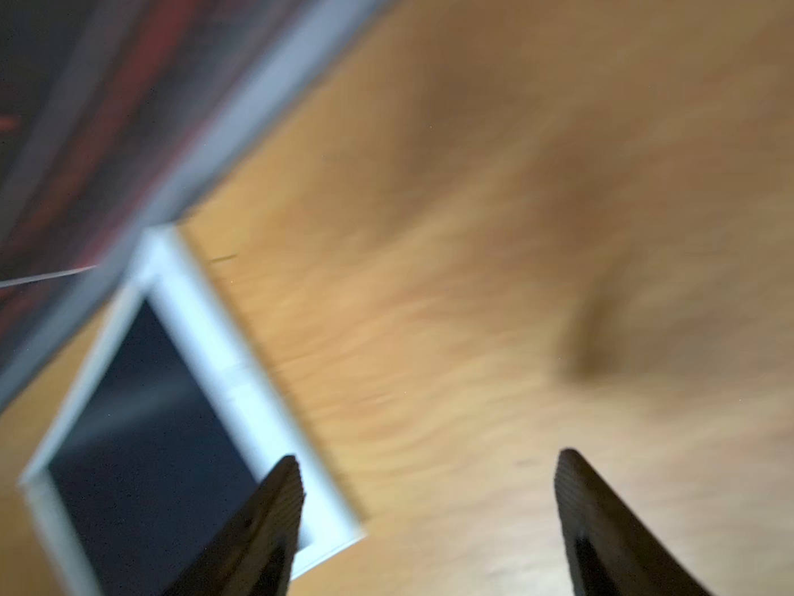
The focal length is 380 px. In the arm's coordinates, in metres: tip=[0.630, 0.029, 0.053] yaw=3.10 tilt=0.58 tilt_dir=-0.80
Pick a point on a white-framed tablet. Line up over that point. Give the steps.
White-framed tablet: pixel (146, 420)
Where the gripper would land: (463, 408)
Offset right in the image ≈ -0.182 m
Offset up in the image ≈ -0.044 m
Image right, in the arm's axes = (cos(yaw), sin(yaw)) = (cos(3.10), sin(3.10)) = (-0.999, 0.042)
Image up, in the arm's axes = (-sin(yaw), cos(yaw)) = (-0.042, -0.999)
Move = offset right × image right + offset up × image up = -0.182 × (-0.999, 0.042) + (-0.044) × (-0.042, -0.999) = (0.184, 0.036) m
Target = tip + move = (0.630, 0.029) + (0.184, 0.036) = (0.814, 0.065) m
Distance to move = √(0.184² + 0.036²) = 0.187 m
Already lined up (within 0.02 m)? 0.187 ≥ 0.02, so no
